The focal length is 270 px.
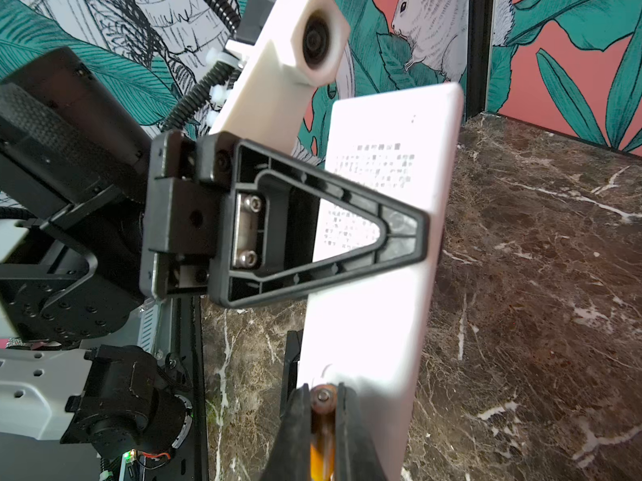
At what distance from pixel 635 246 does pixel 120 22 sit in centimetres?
70.3

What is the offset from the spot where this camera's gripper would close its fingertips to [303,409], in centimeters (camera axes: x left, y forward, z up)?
(0.4, -1.6, 0.7)

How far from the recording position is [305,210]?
126 mm

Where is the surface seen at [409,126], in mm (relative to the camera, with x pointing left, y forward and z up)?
(-31, 95, 37)

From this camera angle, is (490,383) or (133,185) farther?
(490,383)

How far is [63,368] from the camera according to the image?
256 millimetres

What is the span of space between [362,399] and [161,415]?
1.085 ft

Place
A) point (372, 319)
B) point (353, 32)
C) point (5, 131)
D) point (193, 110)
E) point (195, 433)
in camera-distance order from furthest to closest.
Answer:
point (353, 32)
point (195, 433)
point (193, 110)
point (5, 131)
point (372, 319)

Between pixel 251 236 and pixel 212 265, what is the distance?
2.1 cm

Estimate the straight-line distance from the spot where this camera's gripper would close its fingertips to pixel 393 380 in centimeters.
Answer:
2.8

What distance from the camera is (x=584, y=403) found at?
0.25m

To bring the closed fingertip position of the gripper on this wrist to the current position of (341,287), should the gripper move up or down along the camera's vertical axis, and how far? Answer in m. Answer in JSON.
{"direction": "up", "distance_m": 0.035}

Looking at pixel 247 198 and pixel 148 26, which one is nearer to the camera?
pixel 247 198

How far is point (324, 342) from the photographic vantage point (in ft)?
0.36

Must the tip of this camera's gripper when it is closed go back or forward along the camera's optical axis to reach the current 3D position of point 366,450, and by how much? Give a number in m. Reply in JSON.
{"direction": "back", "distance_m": 0.030}

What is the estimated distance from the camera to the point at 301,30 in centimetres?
12.4

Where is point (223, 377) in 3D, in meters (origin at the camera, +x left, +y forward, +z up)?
(0.144, 0.394, -0.191)

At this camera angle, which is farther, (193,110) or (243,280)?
(193,110)

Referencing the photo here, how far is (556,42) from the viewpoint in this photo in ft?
1.51

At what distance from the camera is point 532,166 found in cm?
45.8

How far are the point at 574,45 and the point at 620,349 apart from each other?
443 millimetres

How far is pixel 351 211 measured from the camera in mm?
98

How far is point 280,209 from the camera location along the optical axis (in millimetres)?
117

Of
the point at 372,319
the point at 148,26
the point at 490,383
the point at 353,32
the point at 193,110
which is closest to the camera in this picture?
the point at 372,319

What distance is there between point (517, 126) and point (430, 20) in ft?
0.83

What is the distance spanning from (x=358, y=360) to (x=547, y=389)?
28.4 cm

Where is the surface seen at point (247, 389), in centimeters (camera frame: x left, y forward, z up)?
(10.2, 37.0, -19.5)
